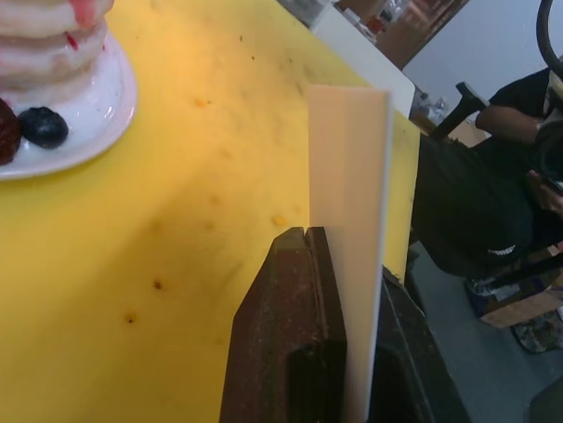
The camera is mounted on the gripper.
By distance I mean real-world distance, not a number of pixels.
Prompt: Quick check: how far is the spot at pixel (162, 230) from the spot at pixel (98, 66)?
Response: around 7.5 centimeters

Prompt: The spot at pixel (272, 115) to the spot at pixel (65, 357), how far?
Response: around 18.1 centimeters

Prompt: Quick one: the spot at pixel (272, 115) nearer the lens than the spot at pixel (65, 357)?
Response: no

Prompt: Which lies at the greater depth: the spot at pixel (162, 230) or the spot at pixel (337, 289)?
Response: the spot at pixel (162, 230)

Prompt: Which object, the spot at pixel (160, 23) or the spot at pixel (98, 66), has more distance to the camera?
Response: the spot at pixel (160, 23)

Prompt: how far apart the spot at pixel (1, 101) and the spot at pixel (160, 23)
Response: around 14.1 centimeters

